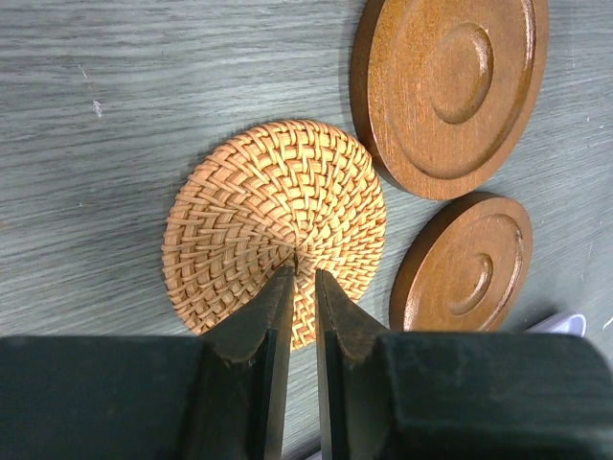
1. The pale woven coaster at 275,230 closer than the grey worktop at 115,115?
no
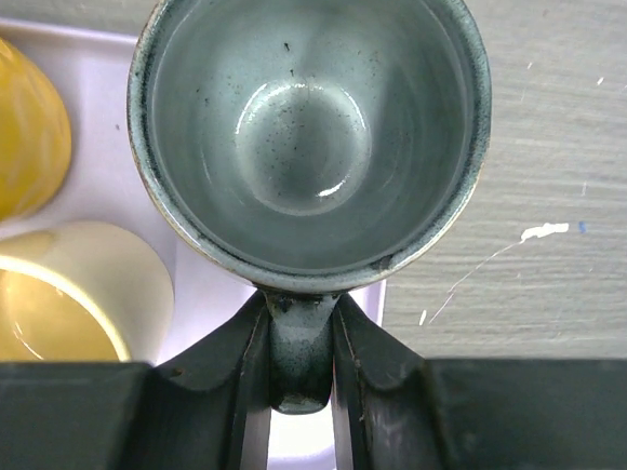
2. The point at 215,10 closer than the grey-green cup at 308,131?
yes
